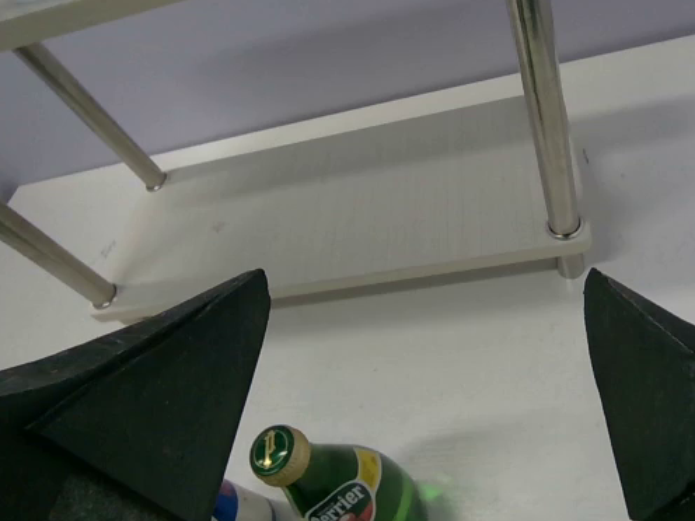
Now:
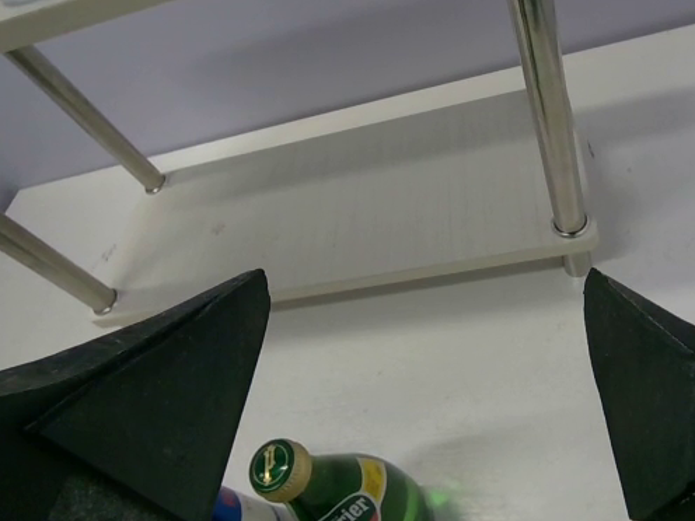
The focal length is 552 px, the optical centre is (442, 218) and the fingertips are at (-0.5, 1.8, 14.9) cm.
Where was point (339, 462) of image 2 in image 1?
[336, 451]
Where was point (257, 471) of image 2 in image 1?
[257, 455]
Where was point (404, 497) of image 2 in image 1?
[398, 488]
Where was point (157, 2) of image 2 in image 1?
[170, 1]
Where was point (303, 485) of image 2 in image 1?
[301, 471]
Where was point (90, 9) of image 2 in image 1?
[102, 8]
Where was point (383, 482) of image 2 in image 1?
[378, 472]
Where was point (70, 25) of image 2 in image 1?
[83, 23]
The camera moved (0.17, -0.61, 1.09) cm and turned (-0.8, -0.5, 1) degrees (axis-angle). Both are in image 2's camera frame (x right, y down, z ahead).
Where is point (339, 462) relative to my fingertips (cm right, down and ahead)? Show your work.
Match in image 1: (336, 451)
Lens distortion: small
With the camera's turn undone = (336, 451) rotated by (0.8, 0.5, -1) degrees = (346, 443)
Parallax in y = 443 - 462 = -19 px
Pixels from centre = 443 - 218 = 225 px
Depth = (focal length * move down - pixels from centre * move ahead) / parallax = (552 * (-0.61) - 225 * 1.09) / (-19) = (-336.72 - 245.25) / (-19) = -581.97 / (-19) = 30.6 cm
Right of the camera = (x - centre x) * depth / focal length = (339 - 442) * 30.6 / 552 = -5.7 cm
Down from the camera = (y - centre y) * depth / focal length = (462 - 218) * 30.6 / 552 = 13.5 cm
Offset = (right, down, depth) - fingertips = (-5.7, 13.5, 30.6) - (-0.5, 1.8, 14.9) = (-5.2, 11.7, 15.7) cm
Would closing now pinch that exact spot? no
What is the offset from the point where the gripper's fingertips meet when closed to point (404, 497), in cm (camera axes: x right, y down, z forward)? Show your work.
Match in image 1: (398, 488)
Lens distortion: small
With the camera's turn undone = (398, 488) rotated by (0.8, 0.5, -1) degrees = (408, 479)
Parallax in y = 479 - 497 = -18 px
Pixels from centre = 479 - 218 = 261 px
Depth = (focal length * move down - pixels from centre * move ahead) / parallax = (552 * (-0.61) - 261 * 1.09) / (-18) = (-336.72 - 284.49) / (-18) = -621.21 / (-18) = 34.5 cm
Right of the camera ~ -2.4 cm
Down from the camera ~ 17.6 cm
Offset = (right, down, depth) - fingertips = (-2.4, 17.6, 34.5) - (-0.5, 1.8, 14.9) = (-1.9, 15.8, 19.6) cm
Would closing now pinch that exact spot? no
